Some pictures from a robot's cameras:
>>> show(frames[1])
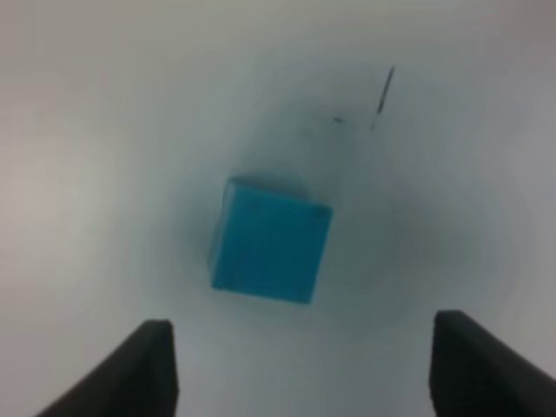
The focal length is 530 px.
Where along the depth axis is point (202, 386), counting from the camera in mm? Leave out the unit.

238

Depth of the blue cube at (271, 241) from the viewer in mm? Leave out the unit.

195

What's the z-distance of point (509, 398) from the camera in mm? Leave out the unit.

83

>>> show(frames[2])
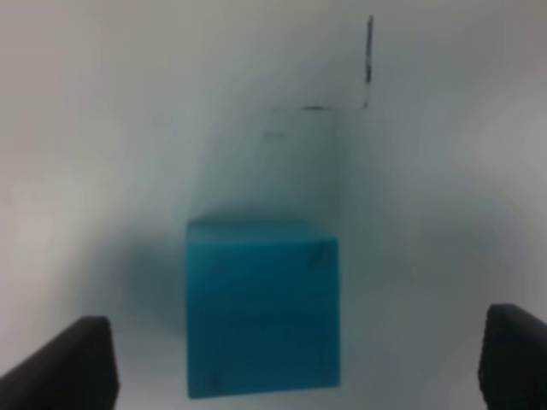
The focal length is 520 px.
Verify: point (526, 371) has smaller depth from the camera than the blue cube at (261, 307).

Yes.

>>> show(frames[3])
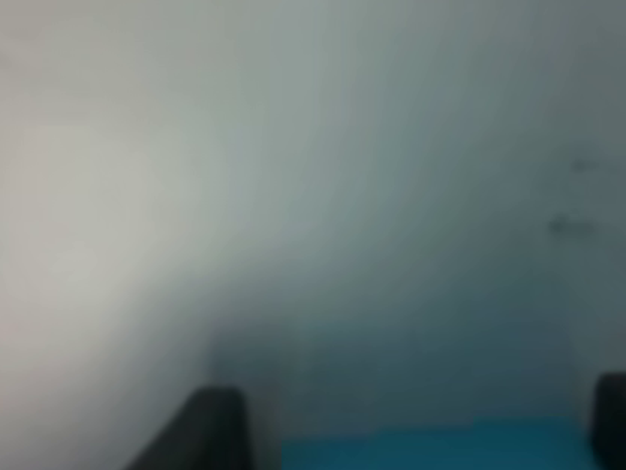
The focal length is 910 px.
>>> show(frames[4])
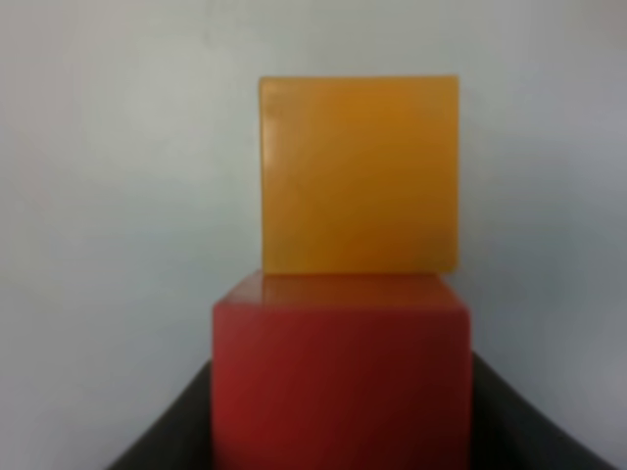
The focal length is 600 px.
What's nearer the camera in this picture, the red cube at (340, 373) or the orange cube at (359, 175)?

red cube

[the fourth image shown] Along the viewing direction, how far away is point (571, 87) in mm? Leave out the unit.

158

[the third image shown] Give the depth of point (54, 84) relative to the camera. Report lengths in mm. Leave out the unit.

109

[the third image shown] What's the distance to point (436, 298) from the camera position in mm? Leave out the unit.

117

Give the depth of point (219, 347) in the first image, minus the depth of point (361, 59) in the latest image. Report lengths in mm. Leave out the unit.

84

